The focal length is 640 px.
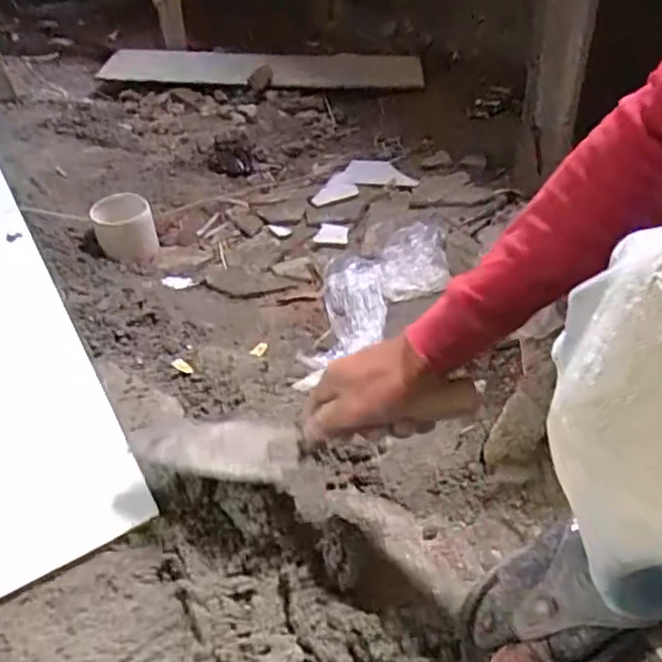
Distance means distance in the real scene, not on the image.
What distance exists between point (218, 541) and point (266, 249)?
61.2 cm

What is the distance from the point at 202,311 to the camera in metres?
0.913

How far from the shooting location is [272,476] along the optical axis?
52.9 cm

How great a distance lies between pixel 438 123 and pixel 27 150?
88.1 cm

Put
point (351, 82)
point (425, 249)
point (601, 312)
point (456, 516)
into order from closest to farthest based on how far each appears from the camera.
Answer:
point (601, 312) < point (456, 516) < point (425, 249) < point (351, 82)

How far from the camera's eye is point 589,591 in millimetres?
475

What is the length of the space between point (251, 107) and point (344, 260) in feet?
2.128

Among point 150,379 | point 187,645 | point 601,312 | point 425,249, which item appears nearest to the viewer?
point 601,312

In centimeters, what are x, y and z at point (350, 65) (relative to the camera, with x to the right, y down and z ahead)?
(5.2, -70.4, 168.2)

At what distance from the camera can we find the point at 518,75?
1.525 m

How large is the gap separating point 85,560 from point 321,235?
664 millimetres

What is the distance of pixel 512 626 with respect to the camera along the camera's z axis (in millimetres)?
496

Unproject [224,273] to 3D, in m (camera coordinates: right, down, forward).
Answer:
(-0.170, -0.092, 1.013)

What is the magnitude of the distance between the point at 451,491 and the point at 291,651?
0.236m

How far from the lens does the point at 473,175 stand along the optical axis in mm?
1172

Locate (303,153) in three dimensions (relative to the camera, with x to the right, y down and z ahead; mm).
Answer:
(-60, -385, 1375)

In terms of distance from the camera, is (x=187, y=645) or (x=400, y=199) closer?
(x=187, y=645)

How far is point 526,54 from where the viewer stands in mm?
1515

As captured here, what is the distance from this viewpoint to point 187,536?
545mm

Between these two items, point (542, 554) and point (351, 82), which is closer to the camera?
point (542, 554)

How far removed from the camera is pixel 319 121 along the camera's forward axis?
1.472m

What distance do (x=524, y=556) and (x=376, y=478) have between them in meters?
0.162

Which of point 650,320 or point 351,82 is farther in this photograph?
point 351,82
